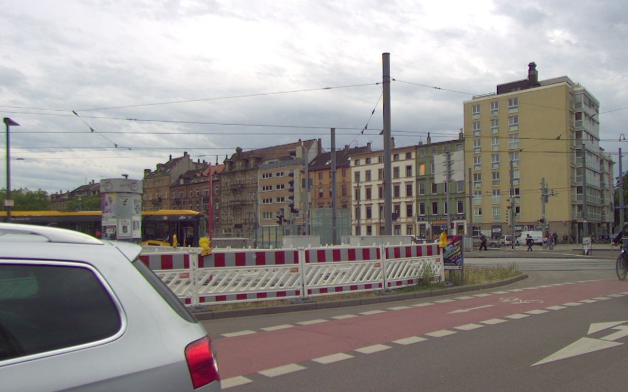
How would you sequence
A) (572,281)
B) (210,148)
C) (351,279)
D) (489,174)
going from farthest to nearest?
(489,174), (210,148), (572,281), (351,279)

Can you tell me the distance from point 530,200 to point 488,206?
21.0ft

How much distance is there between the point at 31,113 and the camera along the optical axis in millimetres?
16925

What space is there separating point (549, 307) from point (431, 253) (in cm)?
345

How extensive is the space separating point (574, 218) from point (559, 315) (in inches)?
2863

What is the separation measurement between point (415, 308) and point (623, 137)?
17.8 metres

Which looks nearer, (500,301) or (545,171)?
(500,301)

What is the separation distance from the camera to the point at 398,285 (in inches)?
439

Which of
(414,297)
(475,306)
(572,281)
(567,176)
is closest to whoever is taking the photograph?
(475,306)

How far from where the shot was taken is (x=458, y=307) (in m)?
9.09

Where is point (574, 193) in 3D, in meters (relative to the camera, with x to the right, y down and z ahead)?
(38.84, -0.28, 73.50)

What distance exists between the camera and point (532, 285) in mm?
12557

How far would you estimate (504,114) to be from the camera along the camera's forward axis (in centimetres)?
7918

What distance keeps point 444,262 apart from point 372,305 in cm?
373

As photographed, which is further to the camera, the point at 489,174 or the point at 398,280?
the point at 489,174

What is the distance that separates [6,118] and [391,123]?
1171cm

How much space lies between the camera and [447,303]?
31.4 ft

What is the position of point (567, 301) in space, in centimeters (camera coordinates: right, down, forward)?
(503, 202, 970)

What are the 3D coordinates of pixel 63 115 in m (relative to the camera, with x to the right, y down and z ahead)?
(-8.51, -2.63, 17.10)

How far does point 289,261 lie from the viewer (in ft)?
31.7

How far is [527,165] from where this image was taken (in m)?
75.3

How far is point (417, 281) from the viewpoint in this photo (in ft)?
38.0
